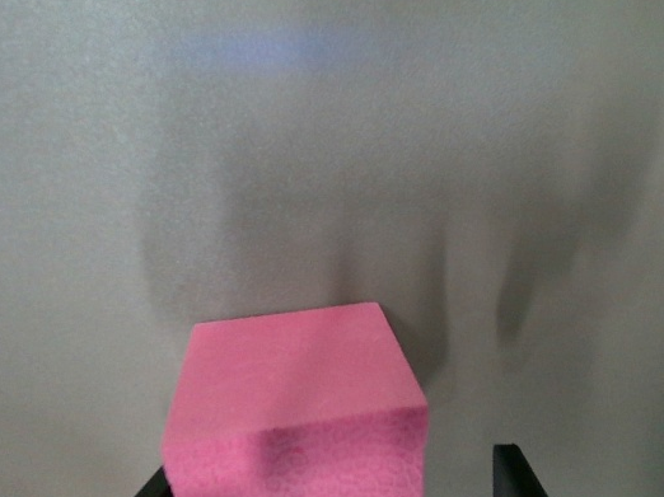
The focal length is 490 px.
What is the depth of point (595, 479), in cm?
22.2
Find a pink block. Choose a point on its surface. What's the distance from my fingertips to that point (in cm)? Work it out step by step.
Where the fingertips would meet: at (349, 451), depth ≈ 16.4 cm
Pink block: at (293, 448), depth ≈ 10.9 cm
Ahead = object depth − fingertip depth = 10.9 − 16.4 = -5.5 cm
Right of the fingertips ≈ -0.9 cm
Down from the fingertips ≈ -2.1 cm
Distance = √(ahead² + right² + down²) = √((-5.5)² + (-0.9)² + (-2.1)²) = 6.0 cm
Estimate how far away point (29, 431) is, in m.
0.17
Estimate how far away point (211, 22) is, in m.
0.13
